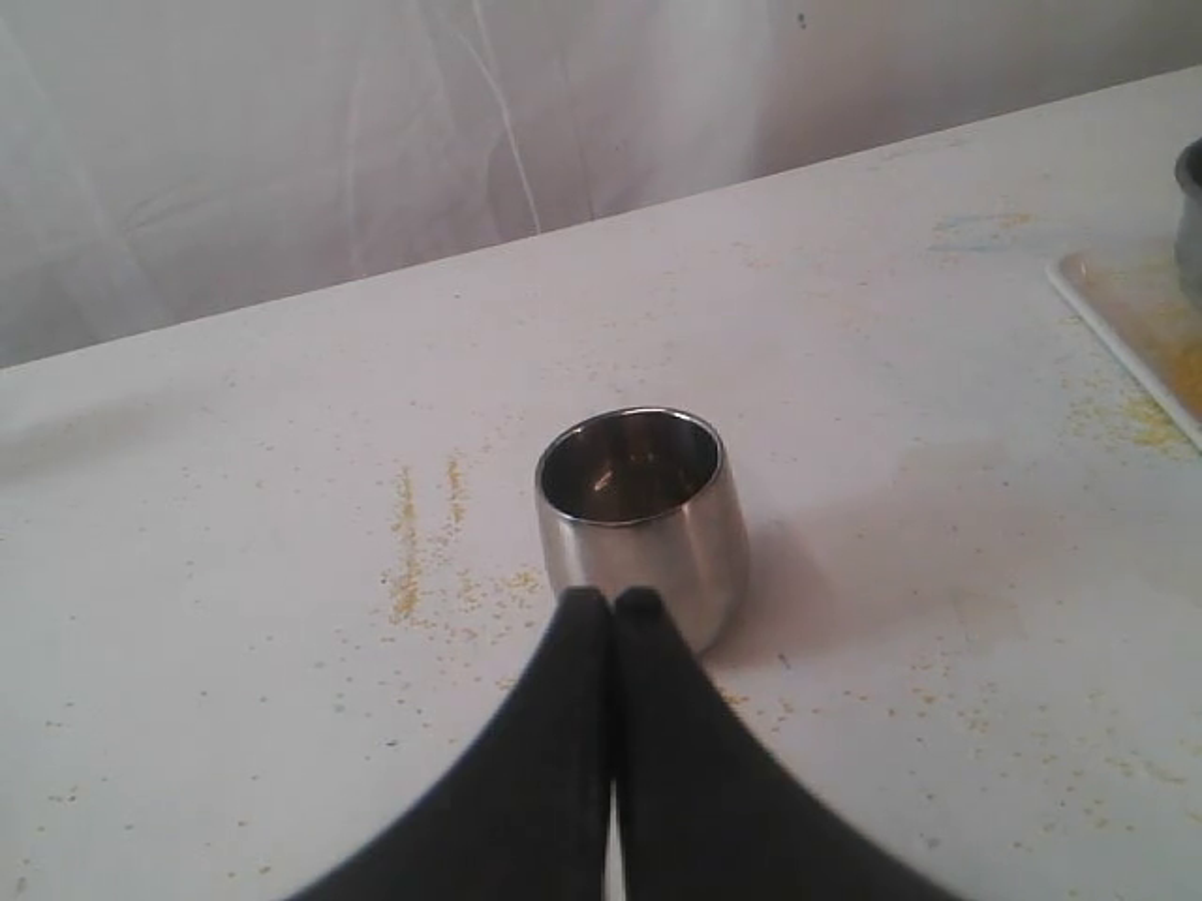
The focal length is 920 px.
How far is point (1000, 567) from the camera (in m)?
0.343
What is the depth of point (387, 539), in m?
0.425
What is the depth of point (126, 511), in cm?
49.0
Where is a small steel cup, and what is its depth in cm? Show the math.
Location: (635, 496)
Opposite edges: (543, 550), (740, 518)
Span in pixels = √((740 - 543)² + (550 - 518)²) = 200 px
True span ≈ 7.0 cm
Depth = focal length × true span / span in pixels = 920 × 7.0 / 200 = 32.2 cm
